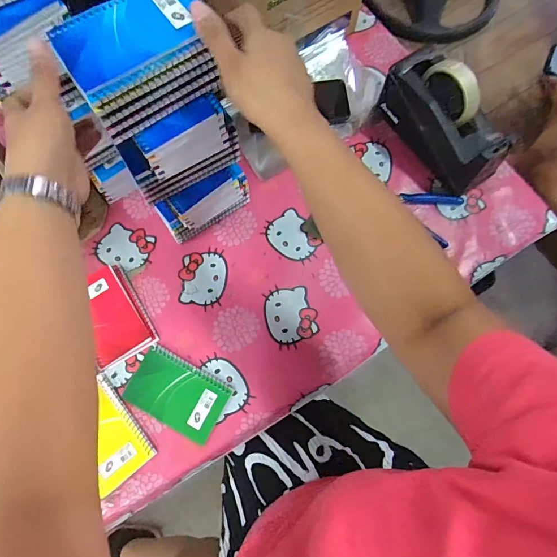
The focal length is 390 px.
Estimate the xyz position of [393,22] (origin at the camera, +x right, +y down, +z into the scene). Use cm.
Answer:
(32.6, -73.6, 114.3)

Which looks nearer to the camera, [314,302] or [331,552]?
[331,552]

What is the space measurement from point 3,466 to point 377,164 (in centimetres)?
59.6

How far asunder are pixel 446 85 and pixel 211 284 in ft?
1.39

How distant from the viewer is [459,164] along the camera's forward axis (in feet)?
1.85

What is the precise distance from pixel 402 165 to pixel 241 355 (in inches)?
15.12

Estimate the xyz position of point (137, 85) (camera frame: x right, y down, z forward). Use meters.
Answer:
(-0.123, -0.167, 0.330)

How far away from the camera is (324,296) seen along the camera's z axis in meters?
0.56

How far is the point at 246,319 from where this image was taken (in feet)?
1.80

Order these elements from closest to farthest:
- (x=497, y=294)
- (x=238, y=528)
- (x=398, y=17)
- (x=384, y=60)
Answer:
(x=238, y=528), (x=384, y=60), (x=398, y=17), (x=497, y=294)

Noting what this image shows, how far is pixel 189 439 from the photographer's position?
0.50 meters

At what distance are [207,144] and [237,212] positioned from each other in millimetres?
192

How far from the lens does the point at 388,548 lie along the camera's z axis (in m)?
0.24

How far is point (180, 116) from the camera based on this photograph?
38.2 cm

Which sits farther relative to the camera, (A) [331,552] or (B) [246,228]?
(B) [246,228]

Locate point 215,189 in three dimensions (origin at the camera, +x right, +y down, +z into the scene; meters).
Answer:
(-0.085, -0.118, 0.509)

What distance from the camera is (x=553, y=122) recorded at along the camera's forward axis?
35.84 inches

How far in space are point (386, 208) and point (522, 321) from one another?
58.68 inches

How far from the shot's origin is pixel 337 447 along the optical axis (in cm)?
52.7

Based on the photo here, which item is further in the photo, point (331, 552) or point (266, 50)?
point (266, 50)

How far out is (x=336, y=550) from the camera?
257 mm

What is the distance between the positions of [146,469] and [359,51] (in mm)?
741

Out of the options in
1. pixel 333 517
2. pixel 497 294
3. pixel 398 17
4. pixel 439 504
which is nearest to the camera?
pixel 439 504
